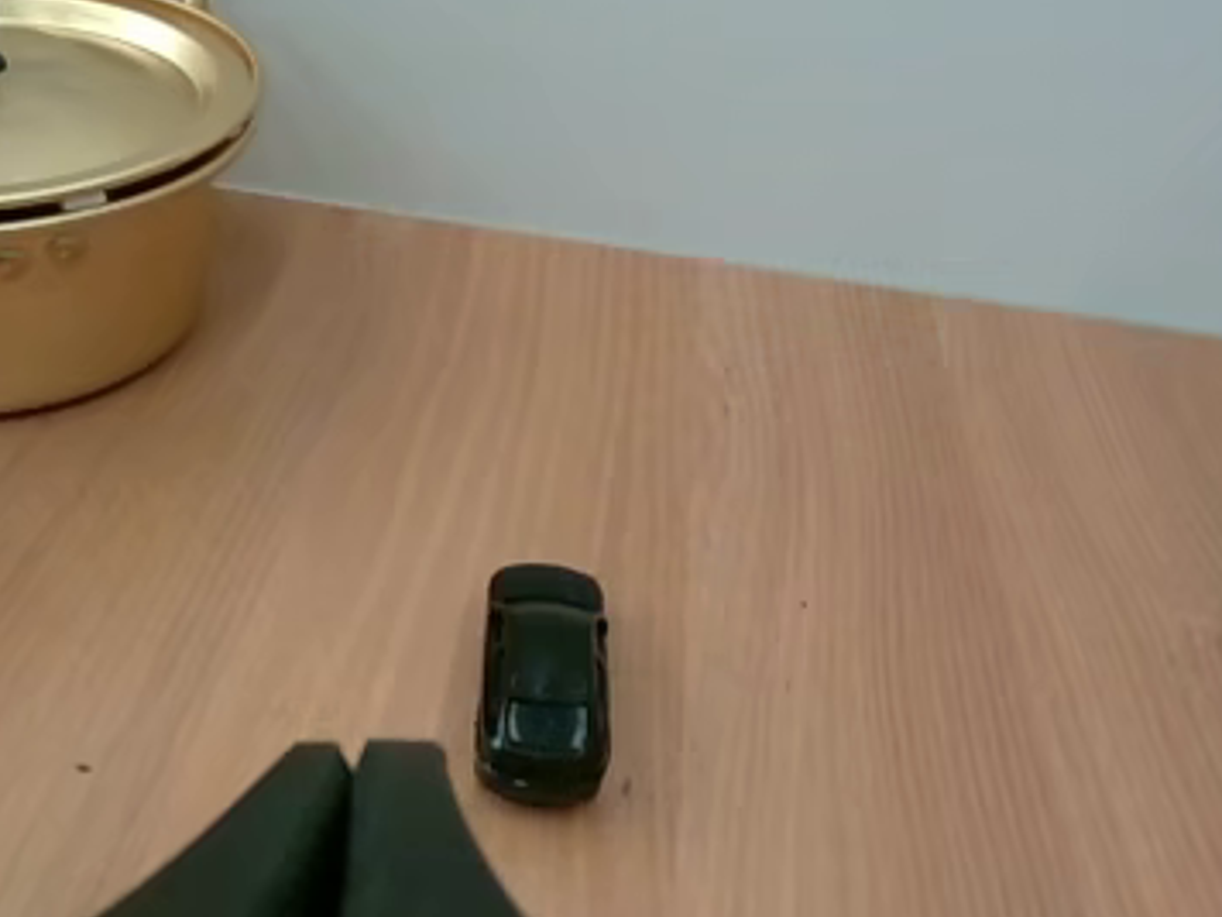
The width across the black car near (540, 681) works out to 1.0 in.
